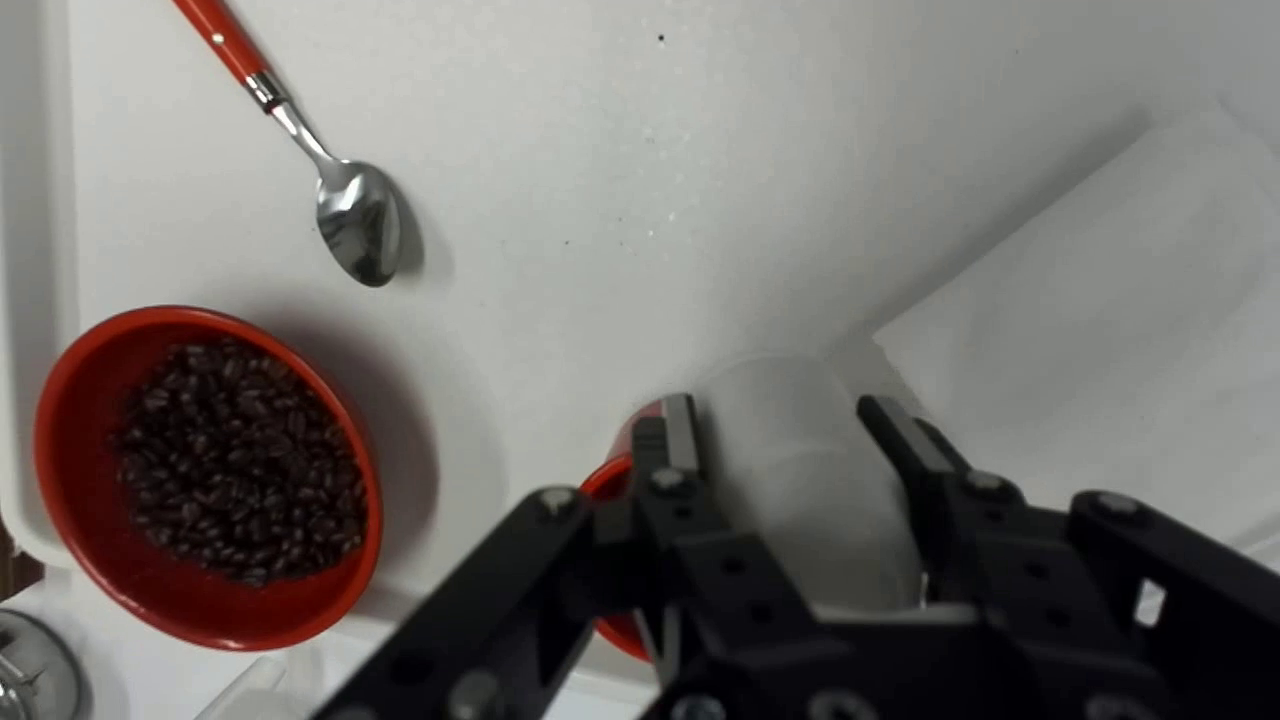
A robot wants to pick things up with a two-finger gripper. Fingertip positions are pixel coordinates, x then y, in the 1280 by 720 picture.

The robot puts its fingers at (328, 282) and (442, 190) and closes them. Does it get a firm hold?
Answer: No

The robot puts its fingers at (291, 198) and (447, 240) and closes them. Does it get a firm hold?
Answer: Yes

